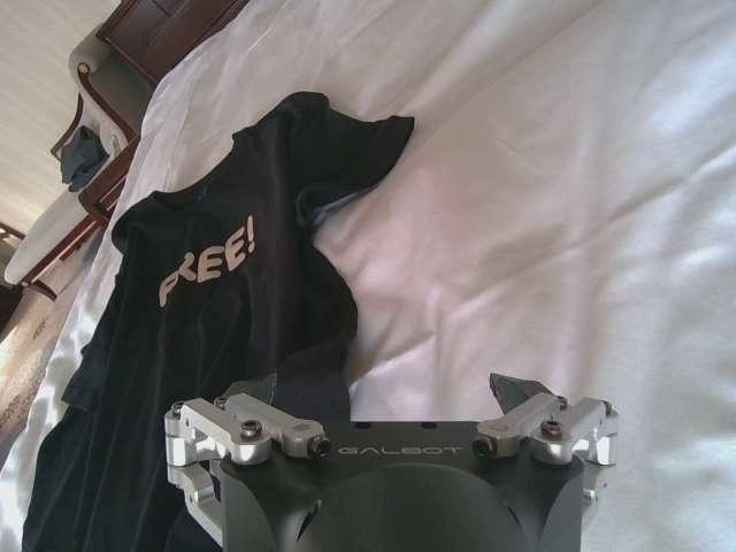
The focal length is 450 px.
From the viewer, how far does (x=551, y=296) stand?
25.6cm

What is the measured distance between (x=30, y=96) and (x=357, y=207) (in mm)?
3921

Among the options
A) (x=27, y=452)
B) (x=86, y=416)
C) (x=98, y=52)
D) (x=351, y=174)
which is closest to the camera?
(x=351, y=174)

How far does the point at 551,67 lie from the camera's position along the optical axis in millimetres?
346

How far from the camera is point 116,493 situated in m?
0.41

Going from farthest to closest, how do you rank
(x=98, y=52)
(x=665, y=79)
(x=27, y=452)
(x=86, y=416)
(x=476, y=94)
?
(x=98, y=52) > (x=27, y=452) > (x=86, y=416) > (x=476, y=94) > (x=665, y=79)

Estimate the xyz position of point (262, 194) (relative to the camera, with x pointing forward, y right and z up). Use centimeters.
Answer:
(54.5, -12.1, 10.2)

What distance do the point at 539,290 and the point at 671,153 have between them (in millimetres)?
108

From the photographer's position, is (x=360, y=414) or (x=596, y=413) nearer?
(x=596, y=413)

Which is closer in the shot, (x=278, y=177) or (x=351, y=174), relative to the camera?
(x=351, y=174)

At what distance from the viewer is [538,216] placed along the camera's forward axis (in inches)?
11.25

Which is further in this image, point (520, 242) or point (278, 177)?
point (278, 177)

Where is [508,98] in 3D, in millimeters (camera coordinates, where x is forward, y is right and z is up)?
(360, 118, 146)

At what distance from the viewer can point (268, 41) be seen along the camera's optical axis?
3.031ft

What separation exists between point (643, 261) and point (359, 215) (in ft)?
0.79

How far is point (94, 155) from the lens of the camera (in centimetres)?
307.2

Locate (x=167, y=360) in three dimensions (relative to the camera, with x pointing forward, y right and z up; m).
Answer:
(0.476, -0.207, -0.087)

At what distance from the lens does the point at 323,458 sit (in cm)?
12.1

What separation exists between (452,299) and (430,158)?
0.491ft

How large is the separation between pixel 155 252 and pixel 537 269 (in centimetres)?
54.7

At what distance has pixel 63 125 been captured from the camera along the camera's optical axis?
342.8 cm

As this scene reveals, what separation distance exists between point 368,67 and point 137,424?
48.9 cm

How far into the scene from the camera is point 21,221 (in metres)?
3.91
